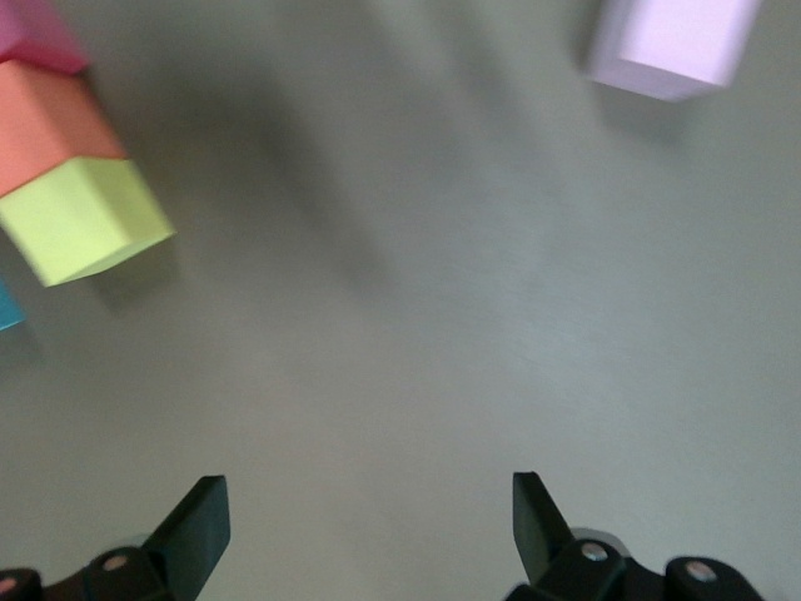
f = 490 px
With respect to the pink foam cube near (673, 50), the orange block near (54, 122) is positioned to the left in the frame.
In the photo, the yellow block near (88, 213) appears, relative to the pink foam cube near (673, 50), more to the left.
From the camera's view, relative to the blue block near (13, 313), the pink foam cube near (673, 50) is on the right.
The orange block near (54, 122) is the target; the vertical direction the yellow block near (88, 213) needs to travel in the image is up.
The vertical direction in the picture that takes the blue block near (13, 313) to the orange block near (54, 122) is up.
